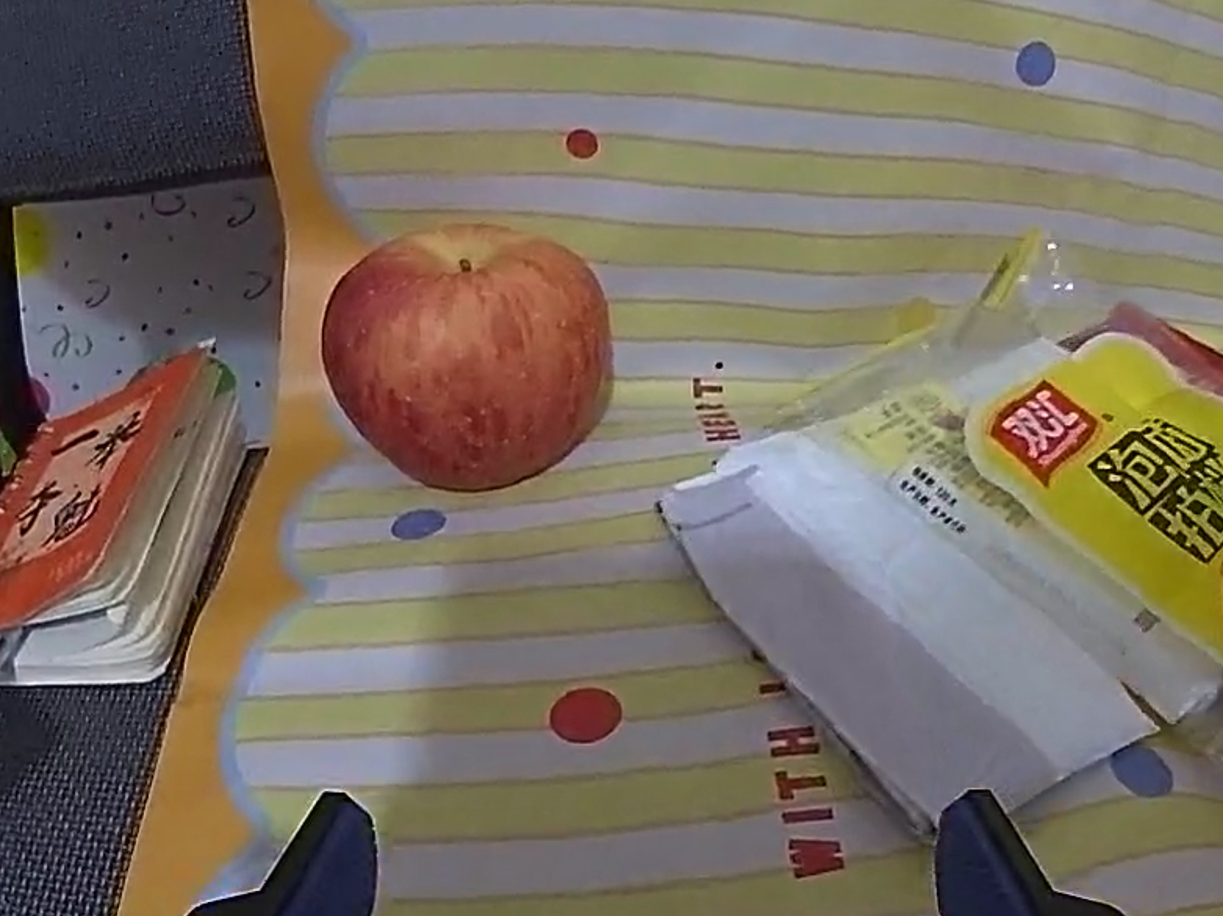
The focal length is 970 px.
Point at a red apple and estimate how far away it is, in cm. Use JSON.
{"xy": [471, 354], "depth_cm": 22.8}
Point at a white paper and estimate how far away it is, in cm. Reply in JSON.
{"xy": [893, 627], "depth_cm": 20.5}
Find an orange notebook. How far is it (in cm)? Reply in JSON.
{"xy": [96, 518], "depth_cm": 21.4}
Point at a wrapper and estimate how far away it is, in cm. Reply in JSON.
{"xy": [1206, 518], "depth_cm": 20.4}
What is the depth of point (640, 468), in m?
0.270
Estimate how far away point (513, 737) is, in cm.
20.0
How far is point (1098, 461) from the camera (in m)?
0.218
